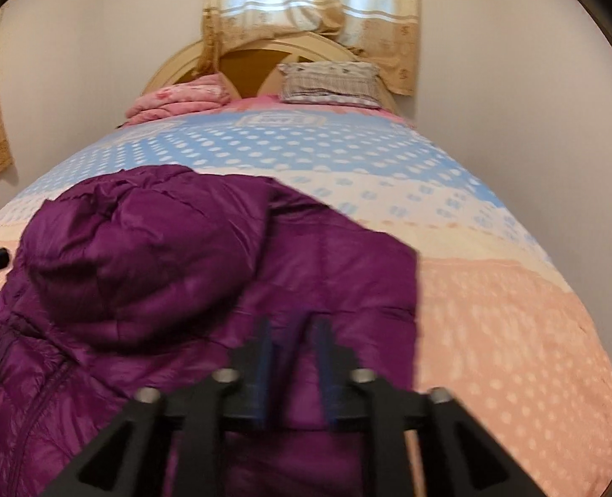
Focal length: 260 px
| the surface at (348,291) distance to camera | 0.187 m |
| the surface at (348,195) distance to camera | 0.378 m |
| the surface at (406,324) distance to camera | 0.167 m |
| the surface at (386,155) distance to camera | 0.550 m |
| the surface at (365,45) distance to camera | 1.246 m |
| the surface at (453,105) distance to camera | 1.373 m |
